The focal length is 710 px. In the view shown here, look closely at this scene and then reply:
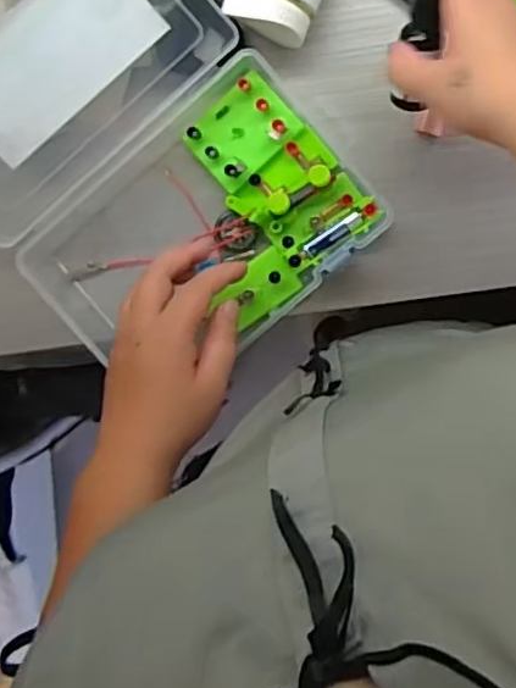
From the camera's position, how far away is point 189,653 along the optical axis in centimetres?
26.9

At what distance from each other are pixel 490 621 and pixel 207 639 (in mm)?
105

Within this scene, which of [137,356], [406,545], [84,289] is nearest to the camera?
[406,545]

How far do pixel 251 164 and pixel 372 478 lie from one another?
0.991ft

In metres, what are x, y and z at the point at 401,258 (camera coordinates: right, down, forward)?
(0.109, -0.066, 0.524)

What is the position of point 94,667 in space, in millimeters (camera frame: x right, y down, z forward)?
(-56, 112, 280)

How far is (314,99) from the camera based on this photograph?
0.466 m

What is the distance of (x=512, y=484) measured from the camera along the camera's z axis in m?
0.228

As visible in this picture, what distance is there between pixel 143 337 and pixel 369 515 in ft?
0.736

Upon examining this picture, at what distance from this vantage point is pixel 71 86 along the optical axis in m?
0.491

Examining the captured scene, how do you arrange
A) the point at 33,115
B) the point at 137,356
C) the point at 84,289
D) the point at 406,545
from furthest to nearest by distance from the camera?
the point at 84,289 → the point at 33,115 → the point at 137,356 → the point at 406,545

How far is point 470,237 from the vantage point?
0.529 m

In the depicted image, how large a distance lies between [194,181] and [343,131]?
130 mm

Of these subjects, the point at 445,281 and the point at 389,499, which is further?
the point at 445,281

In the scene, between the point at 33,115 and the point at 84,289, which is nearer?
the point at 33,115

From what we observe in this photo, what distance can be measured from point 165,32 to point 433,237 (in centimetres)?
24.5

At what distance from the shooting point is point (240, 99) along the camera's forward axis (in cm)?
50.6

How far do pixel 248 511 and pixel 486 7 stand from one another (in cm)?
27.6

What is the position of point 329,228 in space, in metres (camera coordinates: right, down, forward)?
(0.053, -0.084, 0.505)

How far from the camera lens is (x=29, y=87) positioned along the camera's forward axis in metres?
0.485

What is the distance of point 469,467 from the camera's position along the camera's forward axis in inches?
9.54

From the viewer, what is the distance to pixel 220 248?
53.5cm
